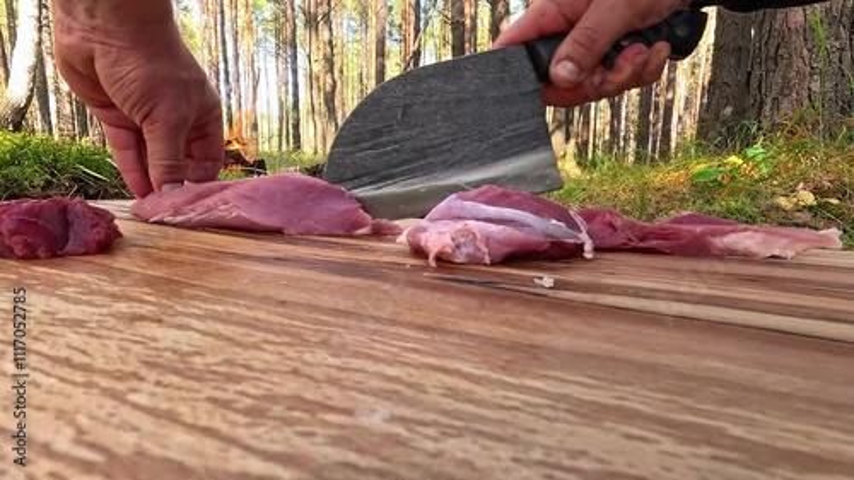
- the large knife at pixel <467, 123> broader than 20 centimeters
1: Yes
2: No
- 2
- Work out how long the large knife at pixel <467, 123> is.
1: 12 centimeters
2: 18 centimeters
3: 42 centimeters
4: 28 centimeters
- 4
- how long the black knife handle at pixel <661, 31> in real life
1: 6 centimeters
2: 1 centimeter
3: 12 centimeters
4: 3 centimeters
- 3
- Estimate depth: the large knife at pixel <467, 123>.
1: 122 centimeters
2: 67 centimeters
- 2
